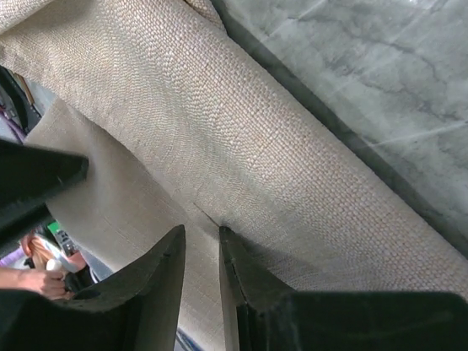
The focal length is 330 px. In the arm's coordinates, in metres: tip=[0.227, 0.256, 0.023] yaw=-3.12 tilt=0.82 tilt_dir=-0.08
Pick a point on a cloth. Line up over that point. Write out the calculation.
Cloth: at (194, 140)
Where the gripper would land: (205, 232)
Error right in the picture ≈ -0.003 m
Error up in the picture ≈ 0.051 m
Picture right, in the arm's axes = (cos(yaw), sin(yaw)) = (cos(-3.12), sin(-3.12)) = (-1.000, -0.022)
Picture up, in the arm's axes = (-sin(yaw), cos(yaw)) = (0.022, -1.000)
Move = error right × picture right + error up × picture up = -0.003 × (-1.000, -0.022) + 0.051 × (0.022, -1.000) = (0.004, -0.051) m
Target = tip + move = (0.227, 0.256) + (0.004, -0.051) = (0.231, 0.205) m
Length of the move = √(0.004² + (-0.051)²) = 0.051 m
Already lined up (within 0.02 m)? 0.051 ≥ 0.02, so no
